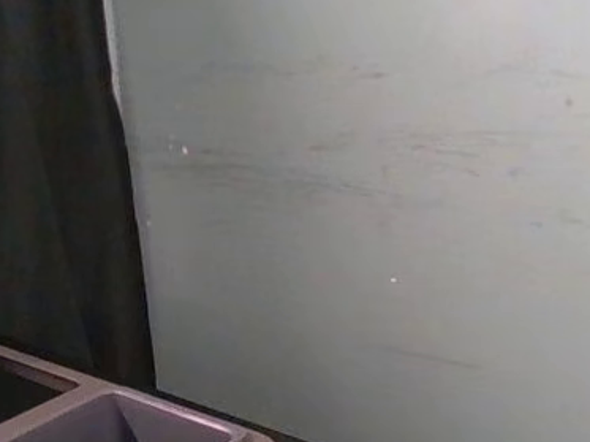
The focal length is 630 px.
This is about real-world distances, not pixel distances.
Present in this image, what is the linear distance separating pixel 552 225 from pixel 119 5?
0.64 m

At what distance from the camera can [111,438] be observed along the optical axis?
8.66 inches

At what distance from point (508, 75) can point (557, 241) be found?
0.573 feet

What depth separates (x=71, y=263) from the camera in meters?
0.92

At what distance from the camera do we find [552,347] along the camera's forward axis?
0.66 metres

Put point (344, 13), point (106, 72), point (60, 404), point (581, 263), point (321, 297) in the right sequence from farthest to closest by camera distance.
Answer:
point (106, 72), point (321, 297), point (344, 13), point (581, 263), point (60, 404)

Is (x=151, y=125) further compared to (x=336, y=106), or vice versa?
(x=151, y=125)

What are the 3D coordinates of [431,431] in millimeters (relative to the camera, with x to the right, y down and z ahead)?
(172, 265, 764)

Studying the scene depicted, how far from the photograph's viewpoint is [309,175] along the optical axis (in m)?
0.78

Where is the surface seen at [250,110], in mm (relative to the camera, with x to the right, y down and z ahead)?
(-56, -139, 807)

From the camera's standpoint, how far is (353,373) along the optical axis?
0.81 meters

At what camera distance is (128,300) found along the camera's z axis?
96.4 cm

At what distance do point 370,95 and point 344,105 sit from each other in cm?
3.6

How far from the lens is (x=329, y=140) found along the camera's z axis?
0.75 m

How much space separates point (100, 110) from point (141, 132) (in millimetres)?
64

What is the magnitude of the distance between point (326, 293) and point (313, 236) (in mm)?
76

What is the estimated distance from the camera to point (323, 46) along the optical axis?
73.3 cm

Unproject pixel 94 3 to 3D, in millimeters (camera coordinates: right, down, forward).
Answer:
(-273, -293, 872)

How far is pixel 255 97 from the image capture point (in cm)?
80.0

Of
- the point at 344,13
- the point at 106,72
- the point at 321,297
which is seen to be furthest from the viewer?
the point at 106,72

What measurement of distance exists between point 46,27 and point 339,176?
1.452ft

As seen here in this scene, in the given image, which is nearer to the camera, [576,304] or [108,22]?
[576,304]

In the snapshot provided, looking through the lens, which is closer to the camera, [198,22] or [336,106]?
[336,106]
